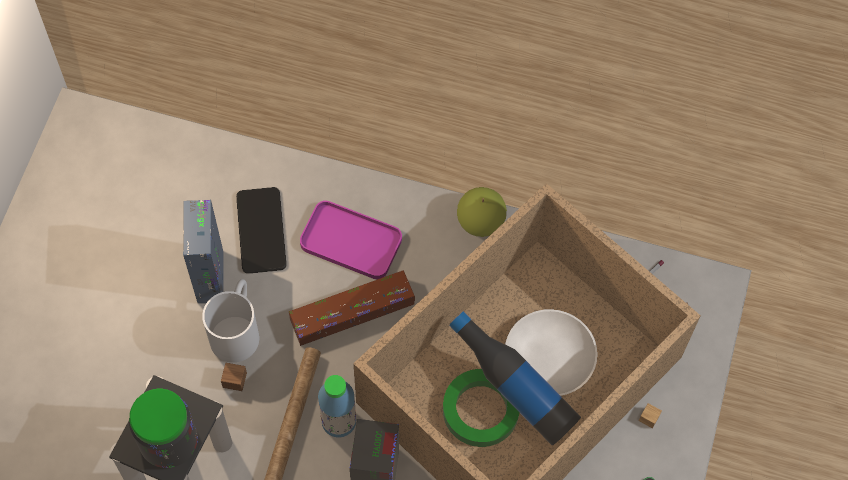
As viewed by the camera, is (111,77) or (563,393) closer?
(563,393)

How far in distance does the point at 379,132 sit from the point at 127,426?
133.7 centimetres

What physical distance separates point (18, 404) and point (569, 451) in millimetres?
828

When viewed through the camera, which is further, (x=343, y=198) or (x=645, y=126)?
(x=645, y=126)

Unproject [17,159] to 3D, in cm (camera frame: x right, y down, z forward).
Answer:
(-63.8, -12.6, 249.9)

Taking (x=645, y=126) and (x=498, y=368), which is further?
(x=645, y=126)

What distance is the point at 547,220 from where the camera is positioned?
241.5 centimetres

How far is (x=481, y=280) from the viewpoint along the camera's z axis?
2.40 metres

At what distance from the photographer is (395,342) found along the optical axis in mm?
2275

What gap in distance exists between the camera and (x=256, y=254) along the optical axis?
247.9 cm

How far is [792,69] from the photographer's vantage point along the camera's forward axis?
3493 mm

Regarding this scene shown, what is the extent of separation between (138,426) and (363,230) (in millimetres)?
562

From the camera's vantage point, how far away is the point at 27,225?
250.3 centimetres

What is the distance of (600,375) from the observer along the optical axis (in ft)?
7.90

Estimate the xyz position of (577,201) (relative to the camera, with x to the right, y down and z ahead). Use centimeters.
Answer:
(32.3, -8.1, 334.9)

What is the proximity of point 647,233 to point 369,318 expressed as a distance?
1051 millimetres

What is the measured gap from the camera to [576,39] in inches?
138.46
